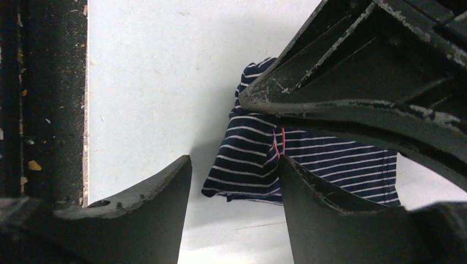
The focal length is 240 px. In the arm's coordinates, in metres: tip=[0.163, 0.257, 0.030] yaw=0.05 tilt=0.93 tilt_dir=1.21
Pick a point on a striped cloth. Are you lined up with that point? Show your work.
Striped cloth: at (356, 165)
Spot straight below the gripper: (234, 160)
Error right in the picture ≈ 0.118 m
Error up in the picture ≈ -0.014 m
Picture right, in the arm's axes = (cos(yaw), sin(yaw)) = (cos(0.05), sin(0.05)) = (0.999, 0.050)
Picture up, in the arm's axes = (-sin(yaw), cos(yaw)) = (-0.050, 0.999)
Move = error right × picture right + error up × picture up = 0.118 × (0.999, 0.050) + (-0.014) × (-0.050, 0.999) = (0.119, -0.008) m
New position = tip + move = (0.163, 0.257) + (0.119, -0.008) = (0.282, 0.249) m
Distance to move = √(0.119² + (-0.008)²) = 0.119 m
Lined up (within 0.02 m)? 0.119 ≥ 0.02, so no
